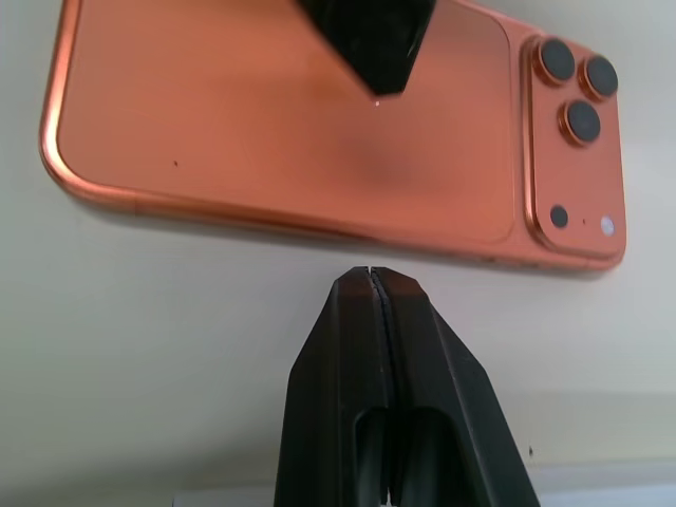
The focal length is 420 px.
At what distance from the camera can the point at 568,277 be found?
14.0 cm

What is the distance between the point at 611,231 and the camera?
0.140m

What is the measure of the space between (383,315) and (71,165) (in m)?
0.071

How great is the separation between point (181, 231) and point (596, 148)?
140 millimetres

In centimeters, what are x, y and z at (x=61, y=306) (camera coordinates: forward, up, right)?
(9.0, -1.2, -5.9)

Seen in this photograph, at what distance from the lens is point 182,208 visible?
91 millimetres

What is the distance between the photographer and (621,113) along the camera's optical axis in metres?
0.166

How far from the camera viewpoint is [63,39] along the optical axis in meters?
0.090

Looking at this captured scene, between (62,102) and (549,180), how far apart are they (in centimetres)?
13.2

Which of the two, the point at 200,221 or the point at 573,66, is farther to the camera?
the point at 573,66

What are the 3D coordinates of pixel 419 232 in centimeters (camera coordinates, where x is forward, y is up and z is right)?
(10.9, 0.5, 2.3)

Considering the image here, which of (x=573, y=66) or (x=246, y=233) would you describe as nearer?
(x=246, y=233)

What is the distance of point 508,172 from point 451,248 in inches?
1.29

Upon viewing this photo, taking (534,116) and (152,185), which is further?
(534,116)

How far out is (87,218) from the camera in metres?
0.092

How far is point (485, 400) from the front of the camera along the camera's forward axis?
62mm

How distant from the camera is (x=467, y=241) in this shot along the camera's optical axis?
11.4 cm

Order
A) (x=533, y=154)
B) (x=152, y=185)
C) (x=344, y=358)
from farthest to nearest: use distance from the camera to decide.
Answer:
(x=533, y=154) → (x=152, y=185) → (x=344, y=358)

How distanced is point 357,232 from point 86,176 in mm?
61

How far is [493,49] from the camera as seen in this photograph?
134 millimetres

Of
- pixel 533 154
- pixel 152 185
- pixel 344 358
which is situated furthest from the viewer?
pixel 533 154

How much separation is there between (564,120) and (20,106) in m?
0.157

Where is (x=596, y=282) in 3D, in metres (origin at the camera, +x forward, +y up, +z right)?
(0.146, -0.010, 0.093)
